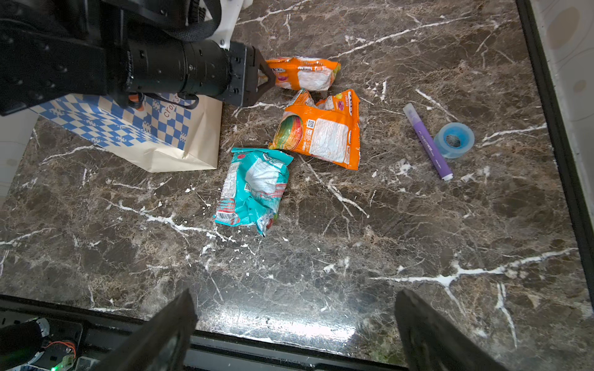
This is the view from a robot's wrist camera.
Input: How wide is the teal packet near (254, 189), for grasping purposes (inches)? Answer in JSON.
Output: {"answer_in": 4.1}
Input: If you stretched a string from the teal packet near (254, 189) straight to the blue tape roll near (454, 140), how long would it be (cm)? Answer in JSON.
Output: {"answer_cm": 32.7}
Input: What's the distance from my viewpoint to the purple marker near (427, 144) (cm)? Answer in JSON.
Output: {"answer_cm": 33.3}
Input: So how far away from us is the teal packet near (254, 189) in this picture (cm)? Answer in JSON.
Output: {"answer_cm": 33.4}
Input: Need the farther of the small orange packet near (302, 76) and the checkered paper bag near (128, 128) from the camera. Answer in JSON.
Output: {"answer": "small orange packet"}
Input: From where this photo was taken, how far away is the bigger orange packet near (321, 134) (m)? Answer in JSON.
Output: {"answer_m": 0.336}
